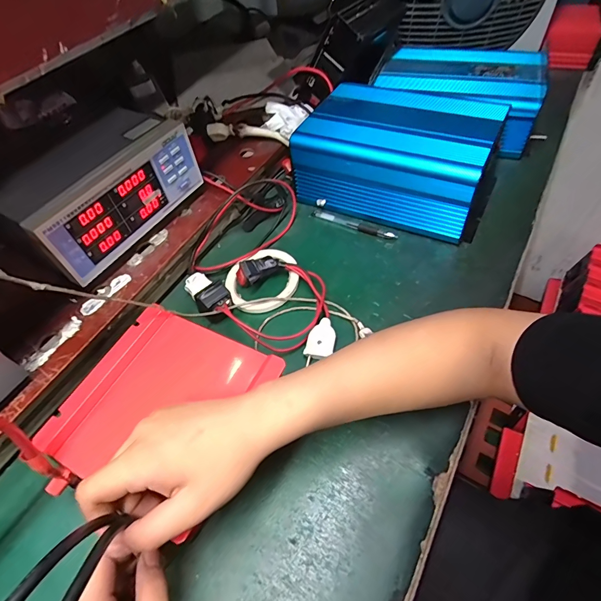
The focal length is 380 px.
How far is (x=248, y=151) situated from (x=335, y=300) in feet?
0.968

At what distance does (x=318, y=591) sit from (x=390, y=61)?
0.745 meters

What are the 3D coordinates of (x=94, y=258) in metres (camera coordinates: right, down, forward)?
(-0.231, -0.047, 0.421)

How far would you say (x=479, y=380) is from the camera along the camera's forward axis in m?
0.330

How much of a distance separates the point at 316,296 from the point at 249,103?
38.1 centimetres

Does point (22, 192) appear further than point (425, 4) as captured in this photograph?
No

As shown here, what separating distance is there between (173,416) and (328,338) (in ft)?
0.649

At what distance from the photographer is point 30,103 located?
0.470m

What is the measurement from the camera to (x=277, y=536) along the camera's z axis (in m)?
0.331

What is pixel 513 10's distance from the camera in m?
0.603

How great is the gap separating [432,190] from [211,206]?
0.292 metres

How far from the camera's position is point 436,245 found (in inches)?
20.35

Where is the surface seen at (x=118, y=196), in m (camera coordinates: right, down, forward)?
(-0.202, -0.115, 0.416)

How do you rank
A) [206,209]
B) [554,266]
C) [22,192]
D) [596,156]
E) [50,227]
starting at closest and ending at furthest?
[50,227]
[22,192]
[206,209]
[596,156]
[554,266]

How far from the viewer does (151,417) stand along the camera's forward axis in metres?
0.281

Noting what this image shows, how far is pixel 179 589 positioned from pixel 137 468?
0.471 ft

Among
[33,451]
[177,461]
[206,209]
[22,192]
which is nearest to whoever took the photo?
[177,461]

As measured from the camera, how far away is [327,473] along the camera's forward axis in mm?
358

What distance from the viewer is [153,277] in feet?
1.492

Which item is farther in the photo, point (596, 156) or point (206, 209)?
point (596, 156)

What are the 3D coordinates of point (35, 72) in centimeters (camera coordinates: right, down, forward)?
(-19.5, -16.8, 27.7)

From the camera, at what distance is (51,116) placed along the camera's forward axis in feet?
1.555

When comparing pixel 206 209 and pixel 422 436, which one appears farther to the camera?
pixel 206 209
